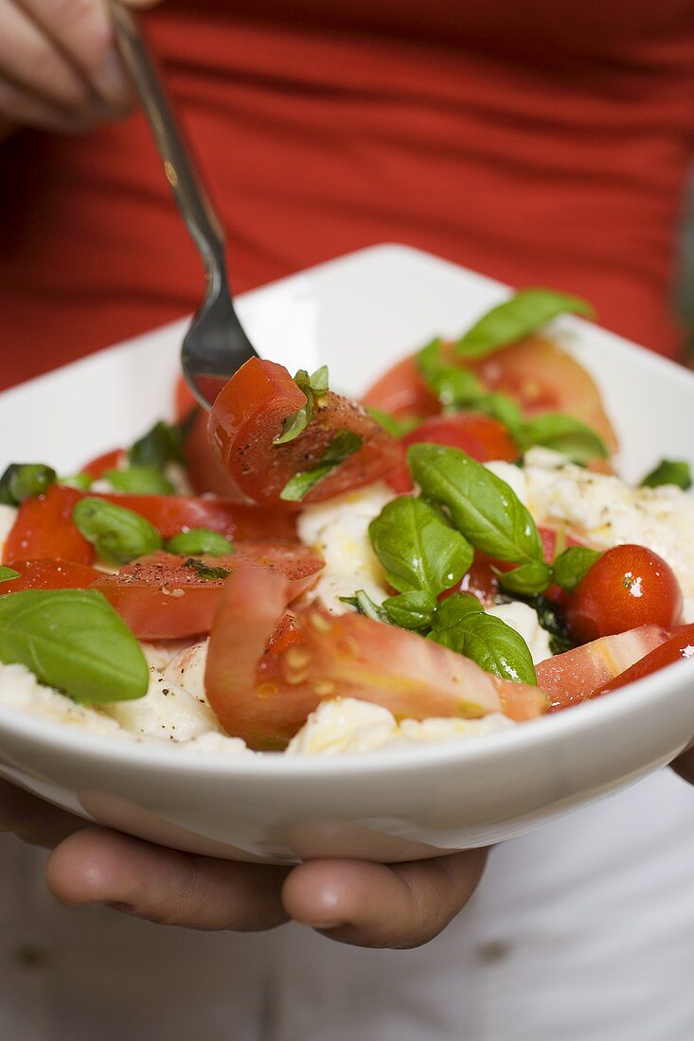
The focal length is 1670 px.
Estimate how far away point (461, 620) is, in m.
0.283
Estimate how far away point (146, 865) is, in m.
0.276
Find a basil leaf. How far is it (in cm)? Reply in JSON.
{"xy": [517, 321], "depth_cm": 40.4}
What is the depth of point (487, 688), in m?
0.263
